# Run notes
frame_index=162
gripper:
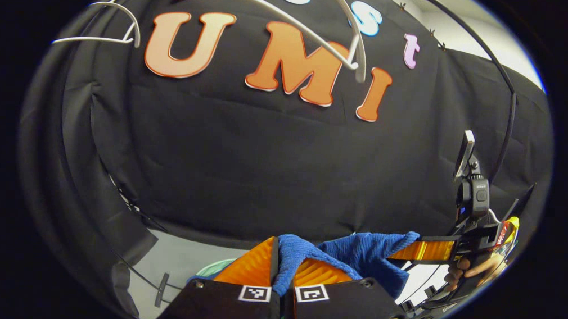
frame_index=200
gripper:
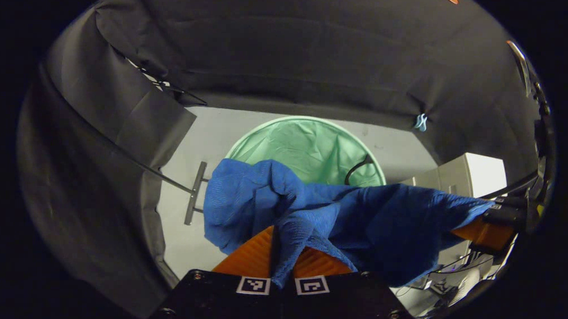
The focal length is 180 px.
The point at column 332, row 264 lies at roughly 91 millimetres from the camera.
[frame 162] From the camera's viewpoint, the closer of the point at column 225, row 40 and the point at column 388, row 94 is the point at column 225, row 40.
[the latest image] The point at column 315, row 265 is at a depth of 92 millimetres.
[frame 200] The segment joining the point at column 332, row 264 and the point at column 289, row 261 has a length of 27 millimetres.
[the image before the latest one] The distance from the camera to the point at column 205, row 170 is 634 millimetres.
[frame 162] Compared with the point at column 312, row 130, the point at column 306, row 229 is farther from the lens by 202 millimetres.
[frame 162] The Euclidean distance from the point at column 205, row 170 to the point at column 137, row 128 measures 350 millimetres.
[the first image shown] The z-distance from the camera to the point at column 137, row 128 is 523 millimetres.
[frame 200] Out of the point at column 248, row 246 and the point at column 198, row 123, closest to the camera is the point at column 248, row 246.
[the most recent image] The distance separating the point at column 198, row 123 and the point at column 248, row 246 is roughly 552 millimetres.
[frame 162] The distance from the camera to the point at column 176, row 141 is 574 millimetres.
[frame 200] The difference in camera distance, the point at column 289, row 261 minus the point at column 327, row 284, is 27 millimetres.
